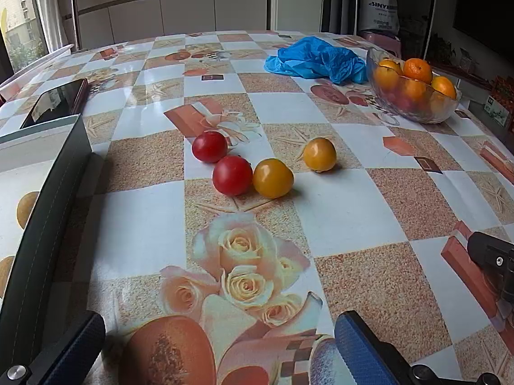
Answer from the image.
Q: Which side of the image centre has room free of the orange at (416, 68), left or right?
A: left
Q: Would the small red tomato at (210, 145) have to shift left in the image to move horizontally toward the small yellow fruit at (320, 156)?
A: no
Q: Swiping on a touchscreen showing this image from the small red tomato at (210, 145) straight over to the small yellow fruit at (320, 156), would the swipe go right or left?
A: right
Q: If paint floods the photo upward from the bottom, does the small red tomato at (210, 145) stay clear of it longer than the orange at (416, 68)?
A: no
